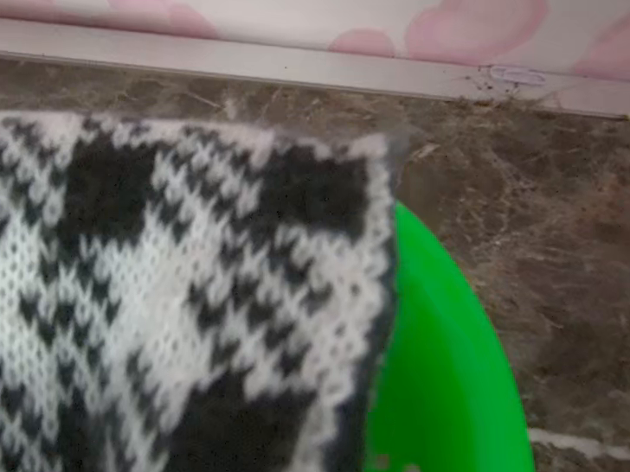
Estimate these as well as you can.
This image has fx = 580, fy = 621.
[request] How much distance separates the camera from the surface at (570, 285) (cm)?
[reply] Depth: 26.7 cm.
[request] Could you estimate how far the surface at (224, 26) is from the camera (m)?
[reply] Somewhere near 0.294 m.
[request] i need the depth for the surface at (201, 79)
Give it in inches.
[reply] Its depth is about 10.7 in.
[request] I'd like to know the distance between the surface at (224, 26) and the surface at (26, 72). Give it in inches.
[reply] About 4.0 in.
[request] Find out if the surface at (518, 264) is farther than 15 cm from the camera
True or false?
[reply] True.
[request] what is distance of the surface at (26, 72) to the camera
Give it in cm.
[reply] Looks like 25.2 cm.
